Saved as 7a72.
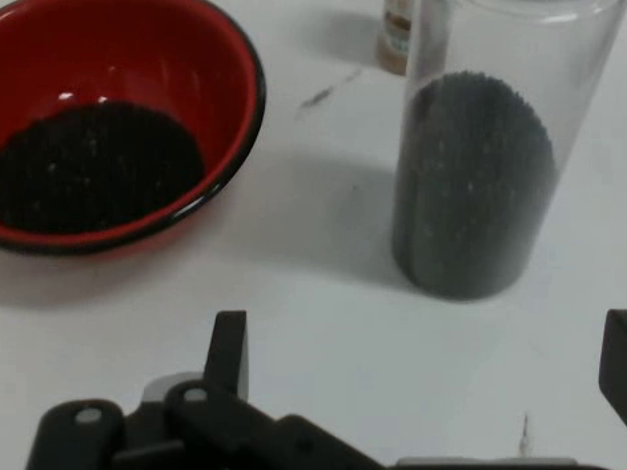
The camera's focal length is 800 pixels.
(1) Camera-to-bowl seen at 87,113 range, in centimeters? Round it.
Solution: By my estimate, the bowl seen at 87,113 is 41 cm from the camera.
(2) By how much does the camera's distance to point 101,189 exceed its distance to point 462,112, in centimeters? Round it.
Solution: Relative to the camera, point 101,189 is deeper than point 462,112 by 11 cm.
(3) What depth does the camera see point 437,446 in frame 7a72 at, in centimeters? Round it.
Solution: Seen from the camera, point 437,446 in frame 7a72 lies at a depth of 33 cm.
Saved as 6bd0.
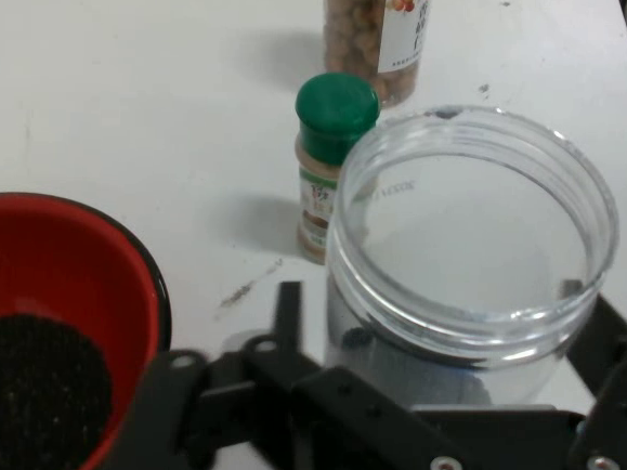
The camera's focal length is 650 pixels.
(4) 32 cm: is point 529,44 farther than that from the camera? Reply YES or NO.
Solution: YES
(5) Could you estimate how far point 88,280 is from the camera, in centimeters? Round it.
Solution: Measured from the camera, point 88,280 is 31 cm away.
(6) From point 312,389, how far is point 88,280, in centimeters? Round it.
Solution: The distance from point 312,389 to point 88,280 is 22 cm.
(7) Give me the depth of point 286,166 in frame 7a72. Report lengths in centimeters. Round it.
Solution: The depth of point 286,166 in frame 7a72 is 41 cm.
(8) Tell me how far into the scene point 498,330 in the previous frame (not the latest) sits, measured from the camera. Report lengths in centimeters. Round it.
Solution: The z-distance from the camera to point 498,330 in the previous frame (not the latest) is 35 cm.
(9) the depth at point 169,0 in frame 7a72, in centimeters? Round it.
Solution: The depth of point 169,0 in frame 7a72 is 39 cm.
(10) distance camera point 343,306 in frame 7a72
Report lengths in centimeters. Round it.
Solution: Measured from the camera, point 343,306 in frame 7a72 is 36 cm away.
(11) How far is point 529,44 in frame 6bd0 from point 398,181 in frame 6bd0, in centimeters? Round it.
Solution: The straight-line distance between point 529,44 in frame 6bd0 and point 398,181 in frame 6bd0 is 35 cm.
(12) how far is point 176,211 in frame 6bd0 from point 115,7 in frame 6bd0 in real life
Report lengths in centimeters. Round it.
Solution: Taking depth into account, point 115,7 in frame 6bd0 and point 176,211 in frame 6bd0 are 20 cm apart.
